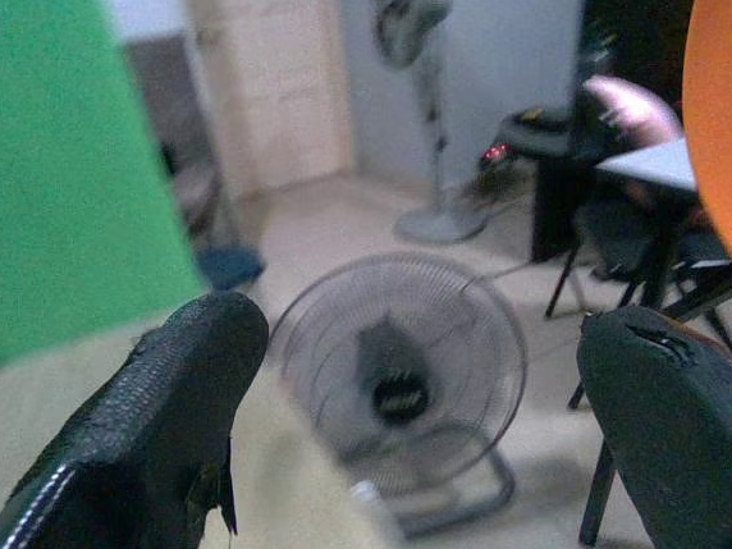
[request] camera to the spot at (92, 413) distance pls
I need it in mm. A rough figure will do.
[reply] Approximately 63 mm
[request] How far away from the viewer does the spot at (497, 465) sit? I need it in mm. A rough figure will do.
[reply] Approximately 1022 mm
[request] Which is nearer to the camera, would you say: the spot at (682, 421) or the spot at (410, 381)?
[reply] The spot at (682, 421)
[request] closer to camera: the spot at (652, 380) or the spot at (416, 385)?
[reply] The spot at (652, 380)
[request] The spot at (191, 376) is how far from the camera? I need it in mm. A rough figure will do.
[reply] Approximately 71 mm
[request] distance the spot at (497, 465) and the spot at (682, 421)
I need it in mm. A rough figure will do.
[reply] Approximately 1041 mm
